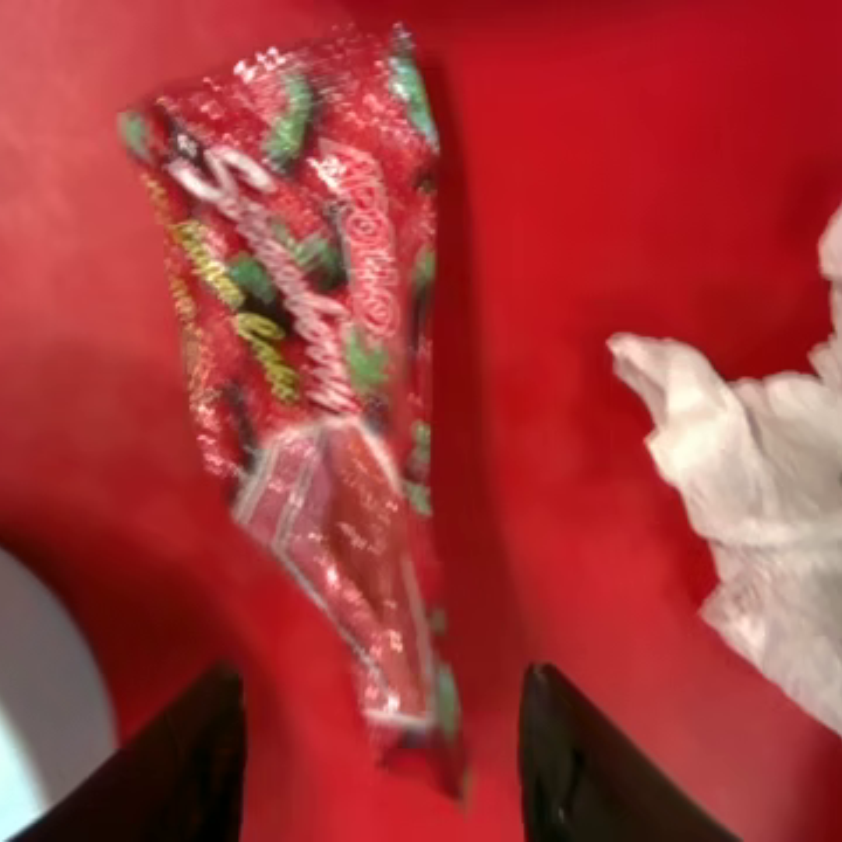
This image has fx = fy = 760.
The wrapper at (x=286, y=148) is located 9 centimetres from the end effector's fingertips.
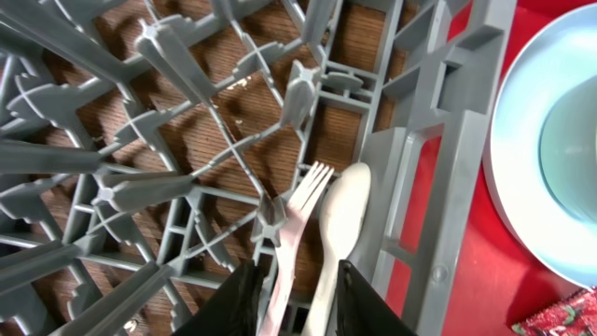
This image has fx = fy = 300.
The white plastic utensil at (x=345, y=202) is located 7 centimetres from the end effector's fingertips.
